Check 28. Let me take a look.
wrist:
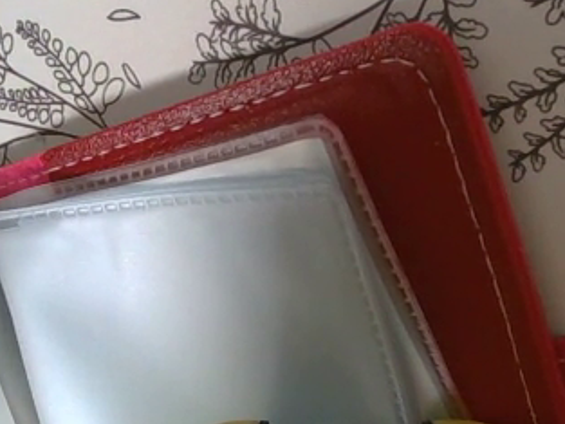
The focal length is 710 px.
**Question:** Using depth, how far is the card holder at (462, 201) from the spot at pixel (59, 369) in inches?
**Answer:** Estimated: 2.6 inches.

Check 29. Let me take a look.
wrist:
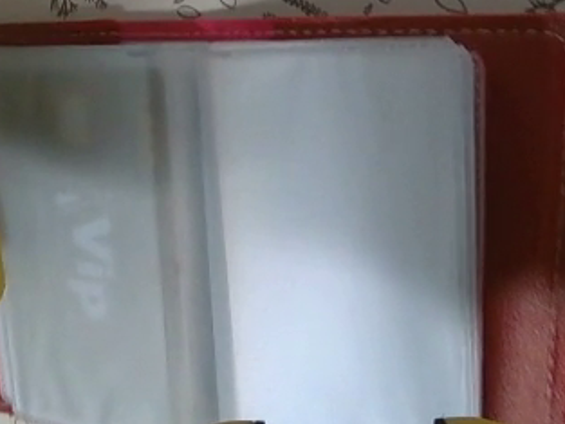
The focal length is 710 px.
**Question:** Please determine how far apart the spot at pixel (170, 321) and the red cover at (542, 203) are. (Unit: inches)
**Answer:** I'd say 3.3 inches.

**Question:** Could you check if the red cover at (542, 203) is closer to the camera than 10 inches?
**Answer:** yep

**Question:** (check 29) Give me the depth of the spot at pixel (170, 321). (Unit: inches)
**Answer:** Roughly 6.2 inches from the viewpoint.

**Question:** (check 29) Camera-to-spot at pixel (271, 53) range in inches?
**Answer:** Roughly 5.1 inches.

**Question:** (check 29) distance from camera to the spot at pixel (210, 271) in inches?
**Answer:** Approximately 5.9 inches.

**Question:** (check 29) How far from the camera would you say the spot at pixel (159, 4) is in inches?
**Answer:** Around 6.1 inches.

